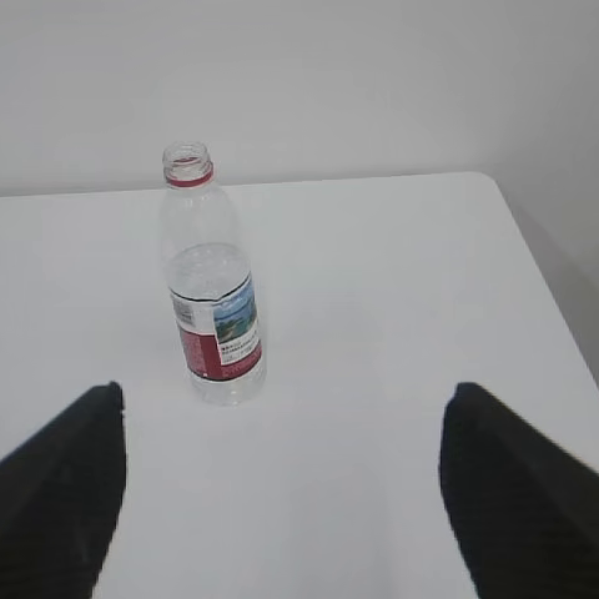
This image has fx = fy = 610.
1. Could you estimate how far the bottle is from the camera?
40.9 cm
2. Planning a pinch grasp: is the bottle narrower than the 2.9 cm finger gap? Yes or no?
no
